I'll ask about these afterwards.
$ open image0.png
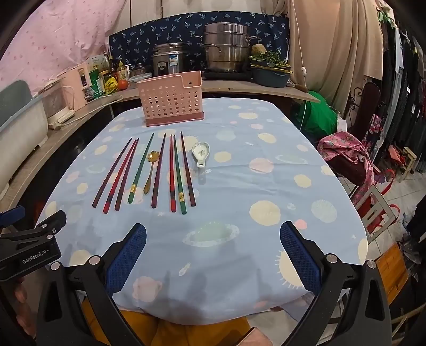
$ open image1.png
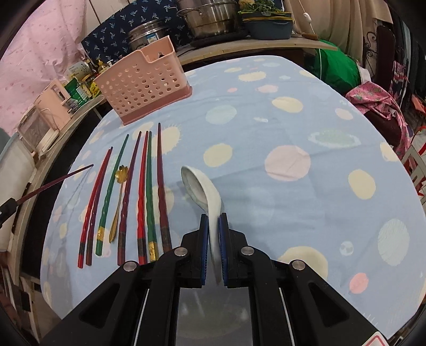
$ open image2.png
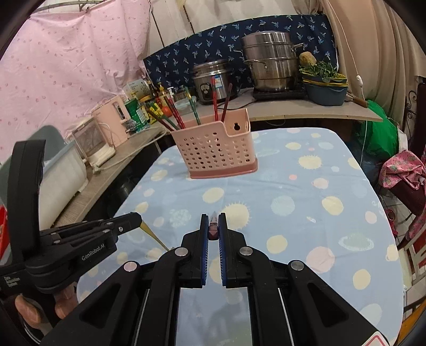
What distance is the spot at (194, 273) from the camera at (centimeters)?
6.5
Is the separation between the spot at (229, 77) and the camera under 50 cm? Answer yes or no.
no
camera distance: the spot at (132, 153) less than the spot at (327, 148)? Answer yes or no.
no
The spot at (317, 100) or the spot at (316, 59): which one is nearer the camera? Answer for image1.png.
spot at (317, 100)
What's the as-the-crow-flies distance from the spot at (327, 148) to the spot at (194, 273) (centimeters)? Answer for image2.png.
48.5
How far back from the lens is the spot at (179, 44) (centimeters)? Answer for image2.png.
90.8
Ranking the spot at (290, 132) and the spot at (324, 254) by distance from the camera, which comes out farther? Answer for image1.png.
spot at (290, 132)
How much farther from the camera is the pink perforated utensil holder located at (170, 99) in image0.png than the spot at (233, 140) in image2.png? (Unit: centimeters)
6.6
